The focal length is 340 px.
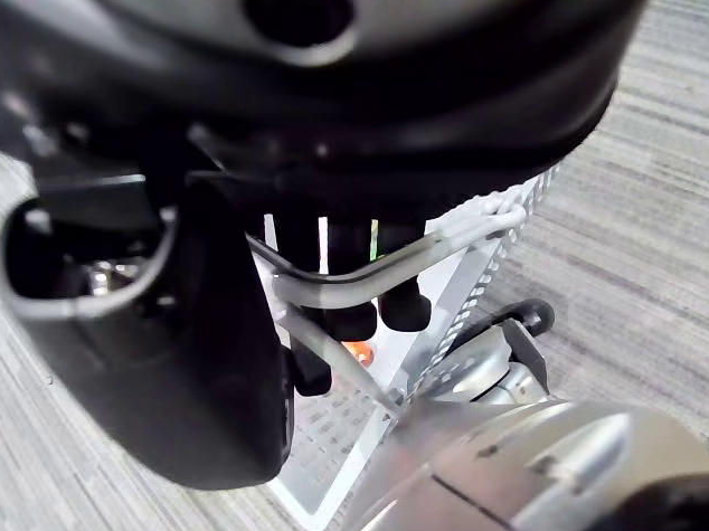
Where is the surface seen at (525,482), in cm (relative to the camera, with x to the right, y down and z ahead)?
(5.4, 6.9, 10.5)

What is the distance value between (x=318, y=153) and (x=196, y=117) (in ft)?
0.053

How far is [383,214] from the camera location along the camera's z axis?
82mm

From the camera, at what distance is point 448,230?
11.9 cm

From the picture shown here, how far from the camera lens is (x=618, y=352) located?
51.3 centimetres

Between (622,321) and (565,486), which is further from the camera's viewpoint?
(622,321)

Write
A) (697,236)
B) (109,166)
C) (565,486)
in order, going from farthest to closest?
(697,236), (565,486), (109,166)

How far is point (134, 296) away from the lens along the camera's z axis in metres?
0.042

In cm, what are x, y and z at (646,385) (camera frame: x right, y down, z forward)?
(43.7, 17.9, 49.3)

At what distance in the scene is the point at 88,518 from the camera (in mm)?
825

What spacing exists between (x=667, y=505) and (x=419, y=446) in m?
0.107

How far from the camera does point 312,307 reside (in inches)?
3.98

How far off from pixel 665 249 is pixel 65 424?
1.390m

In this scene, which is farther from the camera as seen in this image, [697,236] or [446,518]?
[697,236]

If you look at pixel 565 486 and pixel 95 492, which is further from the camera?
pixel 95 492

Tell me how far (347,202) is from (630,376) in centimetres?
63.0

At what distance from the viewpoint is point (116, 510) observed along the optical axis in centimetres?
77.7

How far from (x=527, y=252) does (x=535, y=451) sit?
537 millimetres

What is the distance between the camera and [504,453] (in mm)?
125

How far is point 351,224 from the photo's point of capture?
0.098 metres

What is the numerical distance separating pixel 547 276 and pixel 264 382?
61.0 centimetres

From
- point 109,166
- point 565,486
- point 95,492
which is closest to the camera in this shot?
point 109,166

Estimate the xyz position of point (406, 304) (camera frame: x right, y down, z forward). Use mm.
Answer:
(20, 15, 130)
